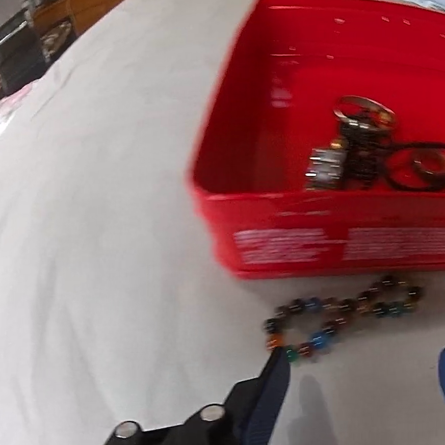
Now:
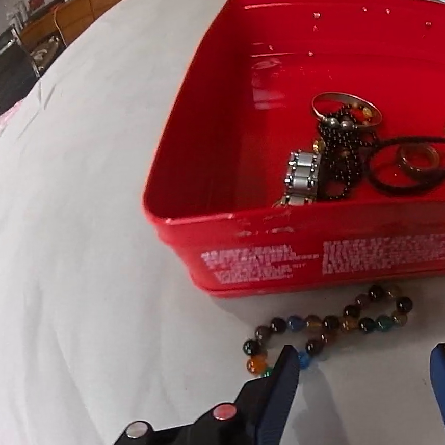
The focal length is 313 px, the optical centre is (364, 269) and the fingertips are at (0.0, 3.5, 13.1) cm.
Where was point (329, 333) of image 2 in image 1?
[346, 315]
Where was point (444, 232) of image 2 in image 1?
out of view
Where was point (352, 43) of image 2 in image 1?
[371, 50]
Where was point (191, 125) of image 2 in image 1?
[225, 116]
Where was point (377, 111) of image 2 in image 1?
[394, 116]
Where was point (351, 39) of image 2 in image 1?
[370, 46]
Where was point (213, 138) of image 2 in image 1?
[239, 131]
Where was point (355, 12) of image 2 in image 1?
[374, 20]
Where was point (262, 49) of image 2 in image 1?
[283, 49]
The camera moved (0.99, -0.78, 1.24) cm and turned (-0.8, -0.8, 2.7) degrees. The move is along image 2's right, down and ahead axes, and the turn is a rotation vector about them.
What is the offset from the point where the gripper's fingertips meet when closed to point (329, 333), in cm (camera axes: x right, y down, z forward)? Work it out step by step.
Same point in image 1: (346, 315)
Lens distortion: small
With the camera's turn undone = (346, 315) rotated by (0.8, 0.8, -2.7) degrees = (352, 311)
Parallax in x = 352 − 329 = 23 px
Pixels from centre = 352 − 364 = -12 px
Depth = (focal length × move right − pixels from centre × move ahead) / parallax = (313 × 0.99 − (-12) × 1.24) / 23 = (309.87 − (-14.88)) / 23 = 324.75 / 23 = 14.1 cm
Right of the camera = (x − centre x) × depth / focal length = (329 − 364) × 14.1 / 313 = -1.6 cm
Down from the camera = (y − centre y) × depth / focal length = (333 − 269) × 14.1 / 313 = 2.9 cm
From the fingertips = (right, down, depth) − fingertips = (-1.6, 2.9, 14.1) − (0.0, 3.5, 13.1) = (-1.6, -0.6, 1.0) cm
Is that point where the fingertips would close? maybe
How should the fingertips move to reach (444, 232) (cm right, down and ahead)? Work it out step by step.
Same point in image 1: out of view, so can't triangulate
Depth ≈ 11.5 cm
Right of the camera = (x − centre x) × depth / focal length = (444 − 364) × 11.5 / 313 = 2.9 cm
Down from the camera = (y − centre y) × depth / focal length = (232 − 269) × 11.5 / 313 = -1.4 cm
From the fingertips = (right, down, depth) − fingertips = (2.9, -1.4, 11.5) − (0.0, 3.5, 13.1) = (2.9, -4.9, -1.6) cm
Is that point where the fingertips would close? no
